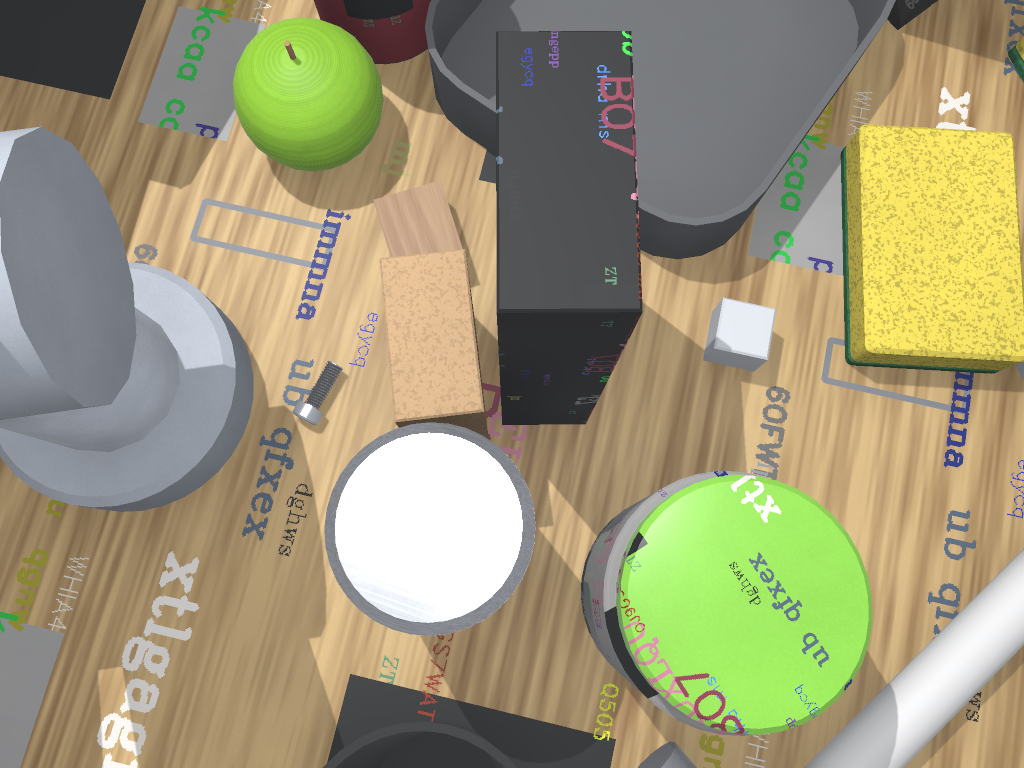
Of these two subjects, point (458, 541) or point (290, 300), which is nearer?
point (458, 541)

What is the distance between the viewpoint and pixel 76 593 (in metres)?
0.383

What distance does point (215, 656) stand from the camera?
378 millimetres

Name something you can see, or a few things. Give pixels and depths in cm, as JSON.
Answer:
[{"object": "bolt", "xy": [317, 395], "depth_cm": 39.4}, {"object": "box", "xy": [564, 220], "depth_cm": 23.3}]

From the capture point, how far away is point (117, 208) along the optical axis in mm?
422

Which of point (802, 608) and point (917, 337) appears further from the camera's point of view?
point (917, 337)

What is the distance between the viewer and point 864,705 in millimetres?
374

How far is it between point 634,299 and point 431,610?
0.369ft

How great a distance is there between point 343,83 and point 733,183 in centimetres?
18.8

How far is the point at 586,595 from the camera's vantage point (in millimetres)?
350

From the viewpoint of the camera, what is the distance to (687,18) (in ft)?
1.448

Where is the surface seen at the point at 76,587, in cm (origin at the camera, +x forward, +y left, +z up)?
(38.4, 19.1, -8.9)

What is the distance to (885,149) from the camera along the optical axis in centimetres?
40.1

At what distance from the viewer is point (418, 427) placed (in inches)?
10.96

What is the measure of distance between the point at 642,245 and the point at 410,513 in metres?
0.200

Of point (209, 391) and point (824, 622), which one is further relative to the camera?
point (209, 391)

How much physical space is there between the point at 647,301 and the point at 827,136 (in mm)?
125

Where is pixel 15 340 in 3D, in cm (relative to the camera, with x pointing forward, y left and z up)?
(22.2, 12.6, 1.1)
